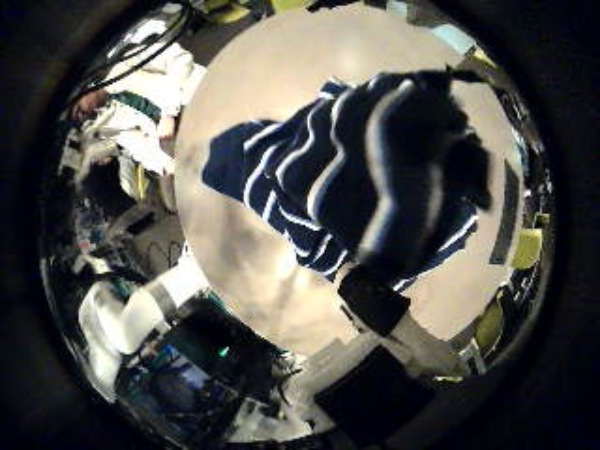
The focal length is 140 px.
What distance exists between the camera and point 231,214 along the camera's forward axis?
0.701ft

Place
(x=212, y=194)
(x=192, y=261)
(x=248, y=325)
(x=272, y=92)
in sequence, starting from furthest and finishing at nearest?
(x=192, y=261) > (x=248, y=325) > (x=212, y=194) > (x=272, y=92)

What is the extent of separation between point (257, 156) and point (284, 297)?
22.0cm

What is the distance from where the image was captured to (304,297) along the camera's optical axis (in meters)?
0.218

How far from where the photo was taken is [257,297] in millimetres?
243

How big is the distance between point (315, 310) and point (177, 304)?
1.066 ft

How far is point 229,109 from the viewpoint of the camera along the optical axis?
0.171m

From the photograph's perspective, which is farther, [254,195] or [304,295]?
[304,295]

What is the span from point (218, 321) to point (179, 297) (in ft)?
0.728

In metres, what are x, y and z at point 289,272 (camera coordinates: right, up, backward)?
(-0.008, -0.080, -0.213)

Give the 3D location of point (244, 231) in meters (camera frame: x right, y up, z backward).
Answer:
(-0.078, -0.016, -0.215)

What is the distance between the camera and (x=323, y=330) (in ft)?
0.748

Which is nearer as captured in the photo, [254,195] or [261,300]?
[254,195]

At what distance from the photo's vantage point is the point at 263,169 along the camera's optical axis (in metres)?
0.137

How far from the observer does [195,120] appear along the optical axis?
18.8cm

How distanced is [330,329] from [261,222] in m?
0.236

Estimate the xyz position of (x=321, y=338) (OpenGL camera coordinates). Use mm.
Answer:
(55, -241, -235)

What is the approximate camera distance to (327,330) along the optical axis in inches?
8.90

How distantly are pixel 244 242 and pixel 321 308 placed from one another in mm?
171

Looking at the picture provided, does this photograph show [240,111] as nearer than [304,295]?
Yes

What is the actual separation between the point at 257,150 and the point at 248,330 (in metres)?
0.513

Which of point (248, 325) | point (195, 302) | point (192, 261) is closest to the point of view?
point (248, 325)

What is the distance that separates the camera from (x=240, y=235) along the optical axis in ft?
0.716
